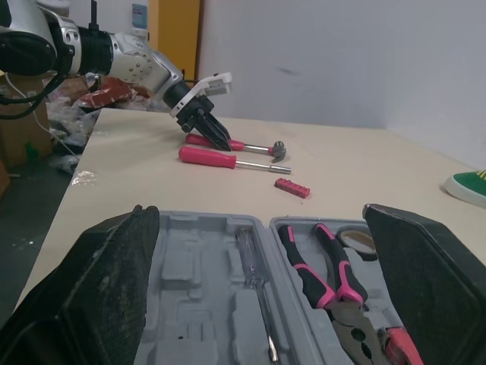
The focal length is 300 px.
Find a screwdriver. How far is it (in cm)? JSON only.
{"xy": [191, 155], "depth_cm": 44.0}
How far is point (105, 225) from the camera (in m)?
0.075
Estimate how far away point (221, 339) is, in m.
0.185
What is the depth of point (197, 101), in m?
0.475
